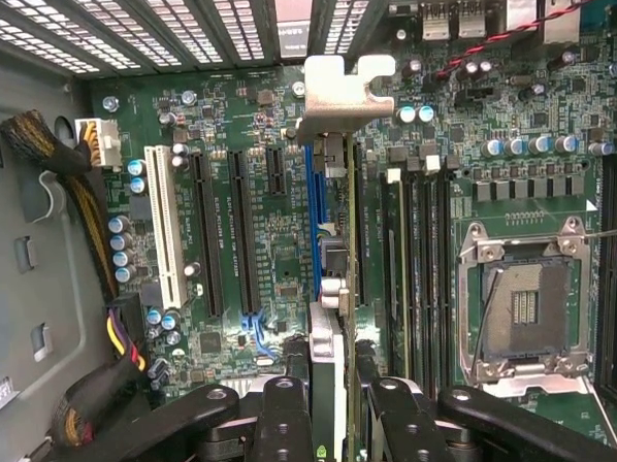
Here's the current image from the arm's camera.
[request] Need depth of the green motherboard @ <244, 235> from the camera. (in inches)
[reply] approx. 8.8 inches
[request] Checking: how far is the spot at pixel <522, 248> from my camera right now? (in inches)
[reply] approx. 9.0 inches
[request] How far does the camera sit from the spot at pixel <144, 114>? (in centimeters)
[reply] approx. 21.4 centimeters
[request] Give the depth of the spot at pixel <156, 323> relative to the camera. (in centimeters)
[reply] approx. 22.2 centimeters
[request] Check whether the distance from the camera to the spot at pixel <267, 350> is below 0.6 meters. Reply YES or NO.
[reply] YES
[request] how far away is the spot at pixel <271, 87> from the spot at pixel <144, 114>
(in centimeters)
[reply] approx. 6.9 centimeters
